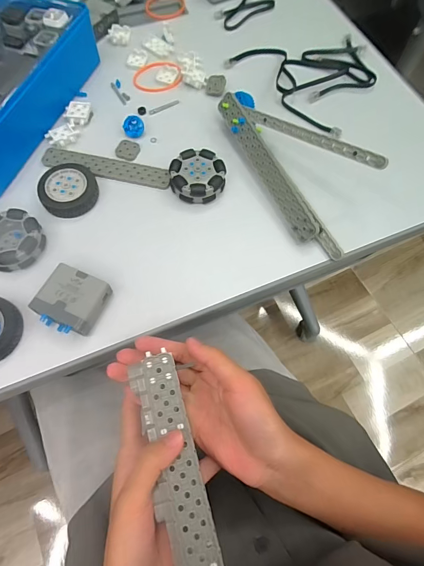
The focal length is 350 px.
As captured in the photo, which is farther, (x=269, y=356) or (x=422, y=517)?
(x=269, y=356)

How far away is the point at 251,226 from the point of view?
0.383 metres

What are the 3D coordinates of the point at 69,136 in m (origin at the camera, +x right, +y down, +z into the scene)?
(-0.170, -0.175, 0.414)

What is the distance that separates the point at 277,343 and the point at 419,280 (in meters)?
0.492

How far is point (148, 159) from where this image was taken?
16.15 inches

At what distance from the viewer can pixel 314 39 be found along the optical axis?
0.498m

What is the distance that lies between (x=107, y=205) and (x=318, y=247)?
0.764 ft

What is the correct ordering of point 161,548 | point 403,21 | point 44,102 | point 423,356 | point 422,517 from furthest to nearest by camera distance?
1. point 423,356
2. point 403,21
3. point 44,102
4. point 422,517
5. point 161,548

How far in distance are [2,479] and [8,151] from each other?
790mm

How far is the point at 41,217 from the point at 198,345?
8.52 inches

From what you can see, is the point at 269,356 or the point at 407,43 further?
the point at 407,43

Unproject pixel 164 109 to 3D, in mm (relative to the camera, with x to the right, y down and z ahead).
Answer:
(-62, -222, 444)

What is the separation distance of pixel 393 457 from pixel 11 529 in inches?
35.49

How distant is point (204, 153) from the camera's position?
1.271ft

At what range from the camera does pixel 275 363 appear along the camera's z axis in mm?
498

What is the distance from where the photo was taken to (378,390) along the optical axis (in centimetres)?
91.0

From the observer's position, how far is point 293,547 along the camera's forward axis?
294 millimetres

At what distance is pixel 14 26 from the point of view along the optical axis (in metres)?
0.406

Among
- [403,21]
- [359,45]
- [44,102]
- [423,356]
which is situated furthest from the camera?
[423,356]

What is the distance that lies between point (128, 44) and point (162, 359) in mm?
454

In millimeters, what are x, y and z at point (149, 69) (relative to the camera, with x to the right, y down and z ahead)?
(-84, -288, 468)

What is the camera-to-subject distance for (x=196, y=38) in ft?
1.640

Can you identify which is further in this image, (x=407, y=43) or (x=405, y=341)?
(x=405, y=341)
